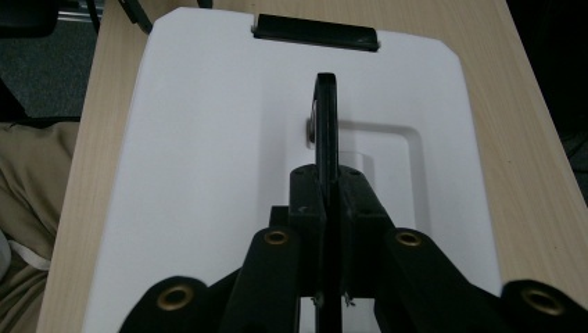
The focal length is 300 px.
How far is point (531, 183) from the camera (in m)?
0.378
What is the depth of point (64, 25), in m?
1.116
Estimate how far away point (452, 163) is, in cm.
17.1
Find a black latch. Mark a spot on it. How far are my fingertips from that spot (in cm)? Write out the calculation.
Where the fingertips would meet: pixel (317, 184), depth: about 11.2 cm
Black latch: pixel (315, 31), depth: about 17.7 cm
Ahead = object depth - fingertip depth = 17.7 - 11.2 = 6.5 cm
Right of the fingertips: about 0.4 cm
Down from the fingertips: about -8.6 cm
Straight-line distance = sqrt(ahead^2 + right^2 + down^2) = sqrt(6.5^2 + 0.4^2 + (-8.6)^2) = 10.8 cm
